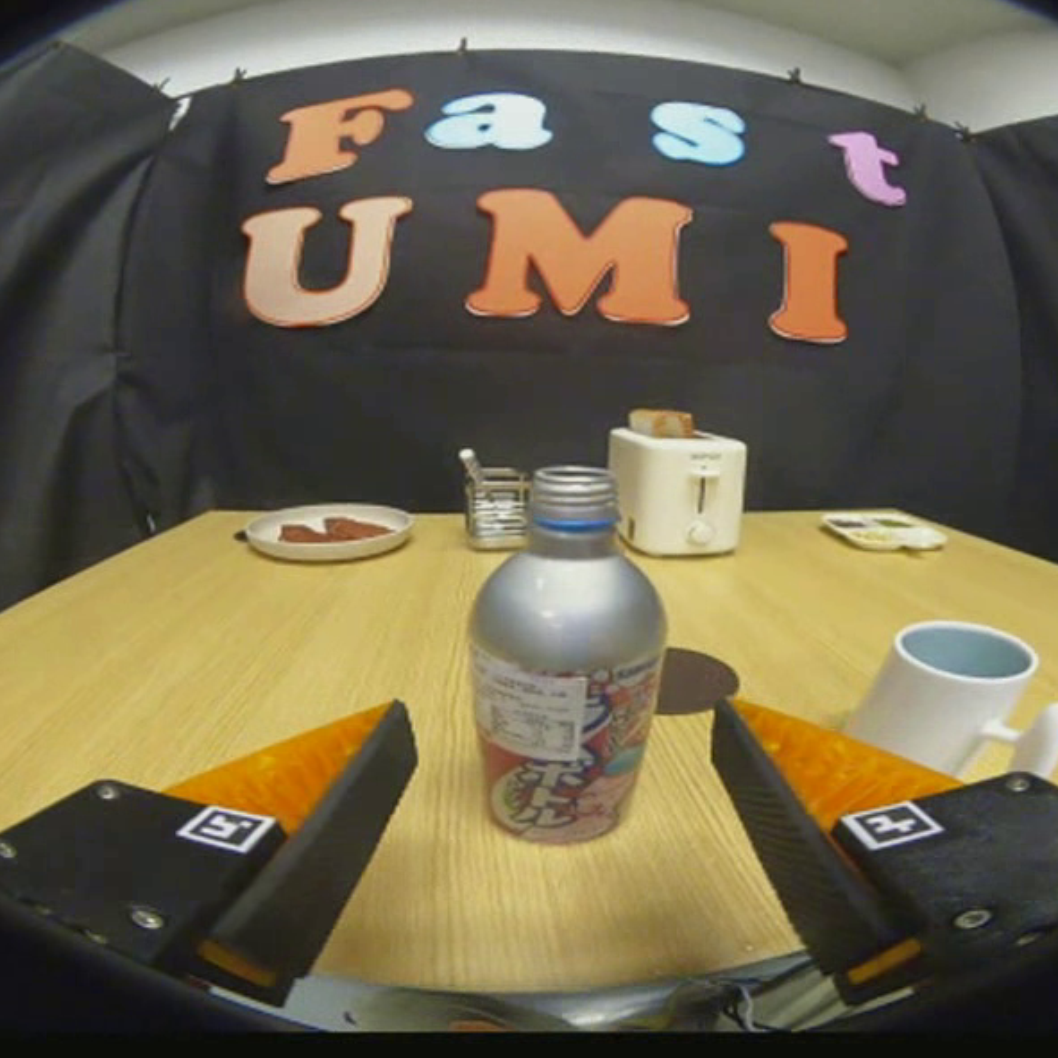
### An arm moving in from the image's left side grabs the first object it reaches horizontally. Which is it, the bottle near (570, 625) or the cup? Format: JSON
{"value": "the bottle"}

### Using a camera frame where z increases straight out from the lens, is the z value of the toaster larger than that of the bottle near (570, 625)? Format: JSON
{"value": "yes"}

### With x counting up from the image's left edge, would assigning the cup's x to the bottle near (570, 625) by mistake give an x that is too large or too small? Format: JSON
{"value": "too large"}

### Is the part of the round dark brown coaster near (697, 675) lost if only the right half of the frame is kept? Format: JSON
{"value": "no"}

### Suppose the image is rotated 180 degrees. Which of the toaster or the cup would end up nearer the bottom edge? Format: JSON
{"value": "the toaster"}

